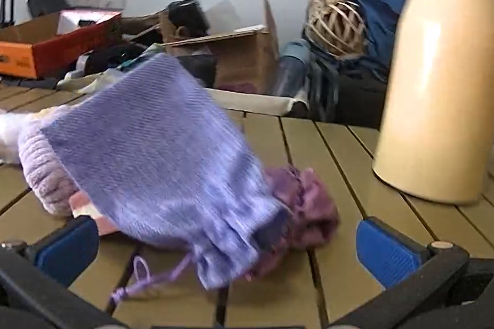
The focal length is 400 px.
| the blue-purple knitted cloth at (158, 156) width across | 8.7 centimetres |
| depth of the blue-purple knitted cloth at (158, 156) | 22.6 centimetres |
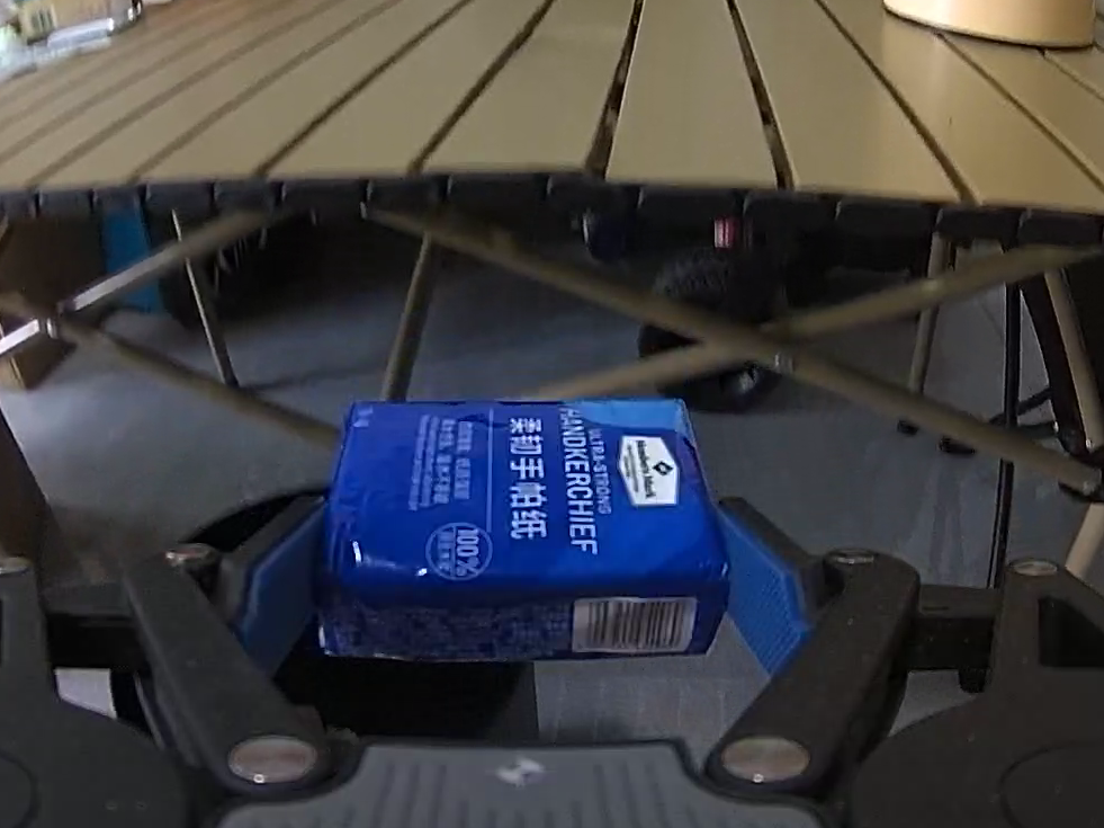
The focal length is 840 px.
| the blue tissue pack at (486, 533) width across | 6.2 centimetres |
| depth of the blue tissue pack at (486, 533) | 12.5 centimetres |
